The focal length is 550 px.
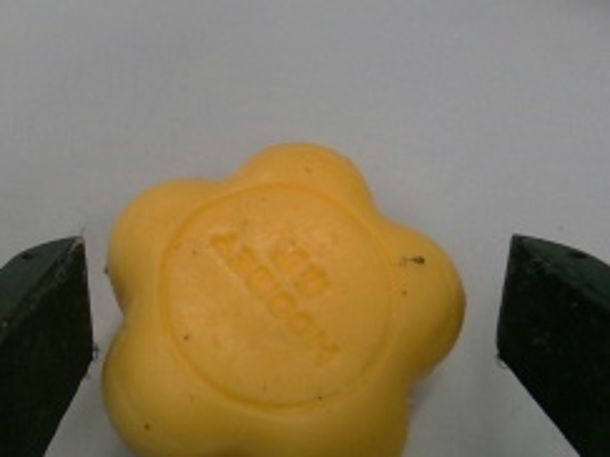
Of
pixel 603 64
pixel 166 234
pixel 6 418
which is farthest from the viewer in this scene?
pixel 603 64

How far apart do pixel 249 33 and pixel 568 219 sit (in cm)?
9.8

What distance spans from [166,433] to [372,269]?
42 millimetres

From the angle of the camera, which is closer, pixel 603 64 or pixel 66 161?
pixel 66 161

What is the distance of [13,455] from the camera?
65 millimetres

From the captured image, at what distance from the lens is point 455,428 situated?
118 mm

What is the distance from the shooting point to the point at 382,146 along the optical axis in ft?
0.478

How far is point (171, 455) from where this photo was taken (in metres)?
0.081

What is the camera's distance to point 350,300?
89 mm

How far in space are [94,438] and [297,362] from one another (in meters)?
0.053

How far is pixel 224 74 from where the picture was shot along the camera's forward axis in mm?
150

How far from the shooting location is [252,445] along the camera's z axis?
8.1 cm

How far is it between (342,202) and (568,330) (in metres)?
0.039

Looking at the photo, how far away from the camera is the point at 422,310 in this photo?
92 millimetres

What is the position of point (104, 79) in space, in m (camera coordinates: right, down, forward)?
(-0.055, -0.041, 0.145)

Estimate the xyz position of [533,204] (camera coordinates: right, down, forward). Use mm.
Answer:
(56, -6, 144)

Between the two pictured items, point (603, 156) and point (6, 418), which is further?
point (603, 156)

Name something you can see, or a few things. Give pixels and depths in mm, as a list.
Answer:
- yellow flower-shaped soap (282, 320): 85 mm
